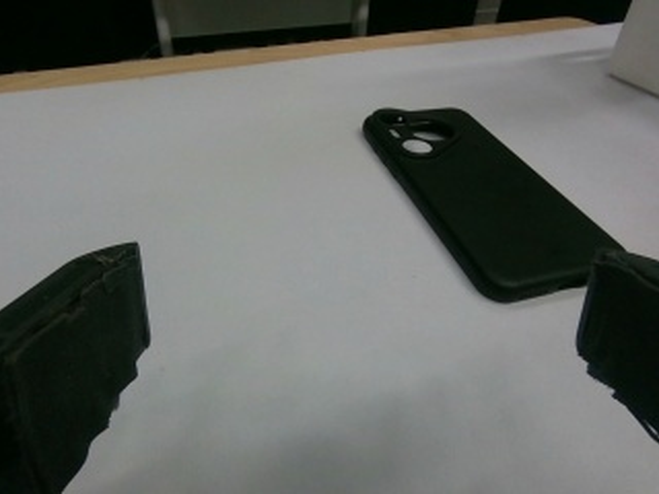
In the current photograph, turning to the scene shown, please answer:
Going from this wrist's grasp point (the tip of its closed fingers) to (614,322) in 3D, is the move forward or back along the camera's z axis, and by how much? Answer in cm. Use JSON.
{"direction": "back", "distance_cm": 3.1}

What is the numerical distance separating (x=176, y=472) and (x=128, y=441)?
0.019m

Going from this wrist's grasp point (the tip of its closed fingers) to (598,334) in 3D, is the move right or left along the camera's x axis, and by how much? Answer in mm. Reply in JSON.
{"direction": "right", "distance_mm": 44}

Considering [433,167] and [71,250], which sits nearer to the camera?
[71,250]

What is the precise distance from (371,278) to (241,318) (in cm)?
5.9

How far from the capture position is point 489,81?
1.250 ft

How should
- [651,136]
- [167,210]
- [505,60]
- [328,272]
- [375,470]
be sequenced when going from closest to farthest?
[375,470]
[328,272]
[167,210]
[651,136]
[505,60]

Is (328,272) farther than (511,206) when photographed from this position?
No

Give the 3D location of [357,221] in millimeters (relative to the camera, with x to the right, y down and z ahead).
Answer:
(14, -13, 228)

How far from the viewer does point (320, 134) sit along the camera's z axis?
295 millimetres

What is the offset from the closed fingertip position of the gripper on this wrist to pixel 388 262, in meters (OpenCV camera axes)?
(0.019, -0.001, 0.093)

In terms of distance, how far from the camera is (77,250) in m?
0.201

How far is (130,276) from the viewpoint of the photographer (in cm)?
8.3

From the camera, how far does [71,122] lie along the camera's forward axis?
0.289 metres

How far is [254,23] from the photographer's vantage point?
5.352 ft

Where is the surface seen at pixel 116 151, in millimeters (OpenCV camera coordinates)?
(-128, -58, 265)

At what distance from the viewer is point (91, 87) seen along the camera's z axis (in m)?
0.333

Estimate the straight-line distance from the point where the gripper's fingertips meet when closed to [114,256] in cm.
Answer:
5.7

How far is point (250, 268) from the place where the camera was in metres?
0.199

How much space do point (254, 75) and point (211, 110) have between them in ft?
0.233

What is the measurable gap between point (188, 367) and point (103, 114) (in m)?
0.219

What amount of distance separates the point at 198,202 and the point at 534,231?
0.168 meters

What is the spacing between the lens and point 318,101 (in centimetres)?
33.3

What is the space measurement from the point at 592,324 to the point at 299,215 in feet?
0.522

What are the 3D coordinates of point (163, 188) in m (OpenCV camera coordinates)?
(-0.090, -0.032, 0.240)

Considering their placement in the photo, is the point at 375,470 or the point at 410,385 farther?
the point at 410,385

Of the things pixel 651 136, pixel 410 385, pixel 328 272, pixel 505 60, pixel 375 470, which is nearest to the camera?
pixel 375 470
